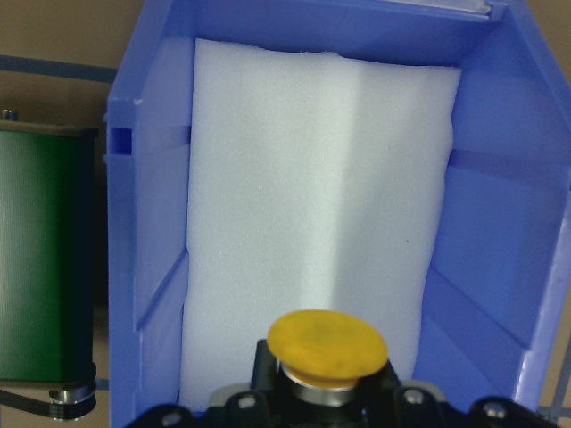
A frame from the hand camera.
the point at (91, 107) depth (from camera): 28.7 centimeters
the point at (317, 207) z-depth: 28.3 centimeters
measured depth of the point at (44, 269): 23.8 centimeters
depth at the point at (350, 191): 28.2 centimeters
